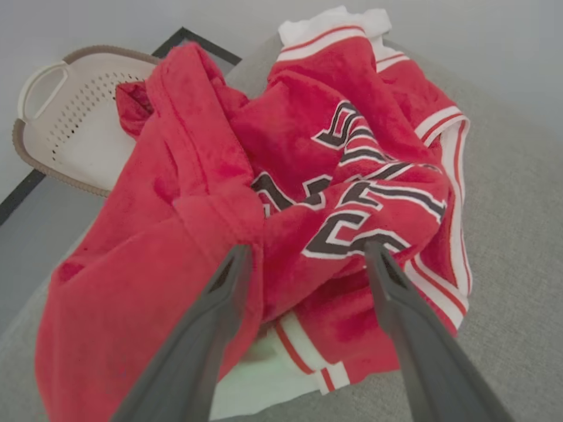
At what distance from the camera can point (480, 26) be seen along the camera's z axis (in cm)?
30.1

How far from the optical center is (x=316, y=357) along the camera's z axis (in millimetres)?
134

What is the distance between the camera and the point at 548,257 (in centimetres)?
19.2

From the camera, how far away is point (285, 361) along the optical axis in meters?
0.136

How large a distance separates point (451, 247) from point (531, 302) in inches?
3.23

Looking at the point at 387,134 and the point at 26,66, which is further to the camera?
the point at 26,66

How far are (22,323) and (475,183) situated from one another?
0.349 meters

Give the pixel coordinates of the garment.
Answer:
[348, 169]

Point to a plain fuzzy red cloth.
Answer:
(172,174)

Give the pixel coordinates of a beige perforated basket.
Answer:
(78, 118)

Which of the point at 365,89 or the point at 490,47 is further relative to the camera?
the point at 490,47

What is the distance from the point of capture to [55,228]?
1.856 feet

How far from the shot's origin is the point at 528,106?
0.331 m

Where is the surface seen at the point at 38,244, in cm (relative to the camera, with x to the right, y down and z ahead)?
(-44.0, 6.1, 55.5)

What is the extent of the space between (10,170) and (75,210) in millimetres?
118

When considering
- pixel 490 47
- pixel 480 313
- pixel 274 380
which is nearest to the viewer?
pixel 274 380

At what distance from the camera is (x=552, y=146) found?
23.7 cm

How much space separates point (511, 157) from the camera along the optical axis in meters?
0.228

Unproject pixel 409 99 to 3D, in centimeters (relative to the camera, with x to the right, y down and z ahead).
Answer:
(10.6, -9.3, 22.7)

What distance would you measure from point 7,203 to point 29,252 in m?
0.103
